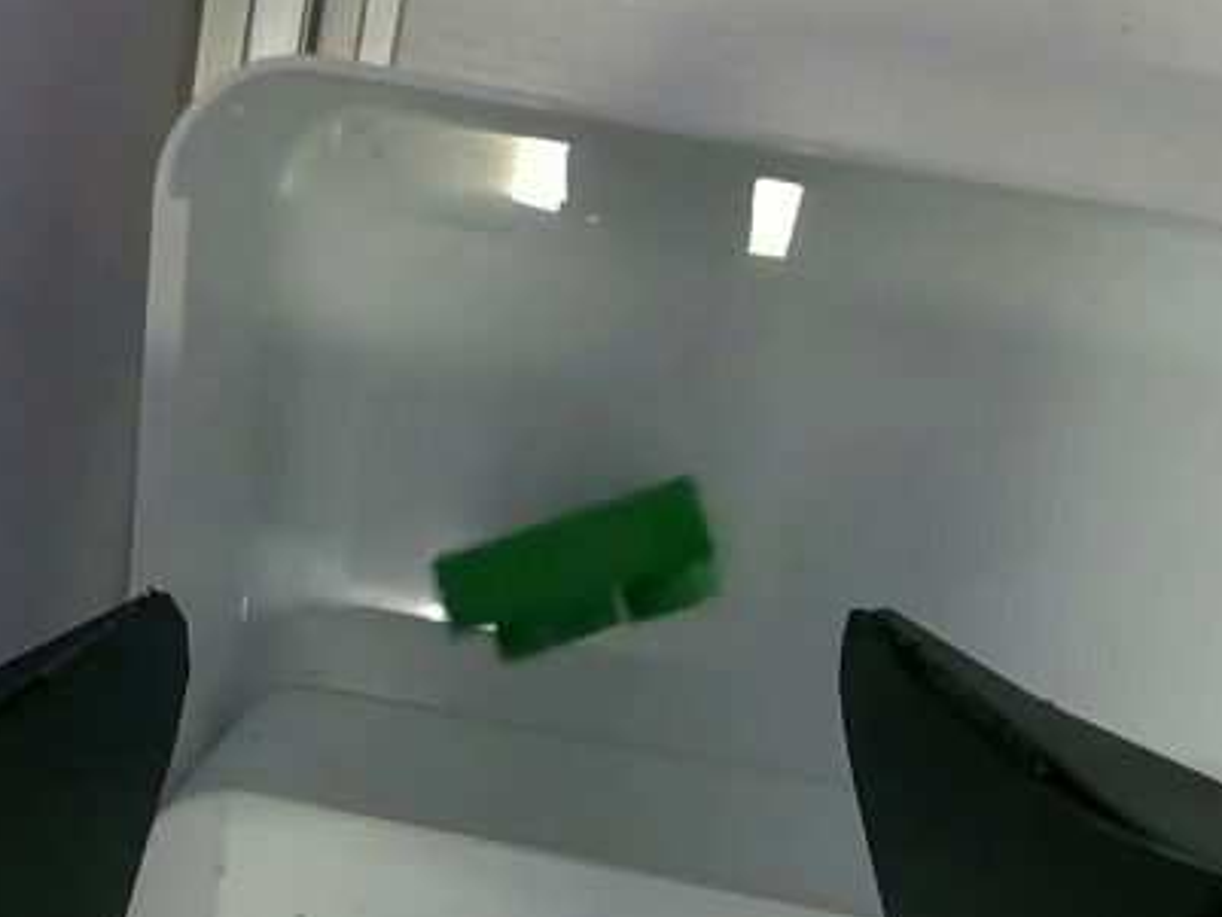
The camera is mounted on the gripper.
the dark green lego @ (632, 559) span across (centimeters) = 1.8
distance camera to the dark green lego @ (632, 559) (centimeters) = 18.5
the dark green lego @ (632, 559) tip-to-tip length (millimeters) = 42
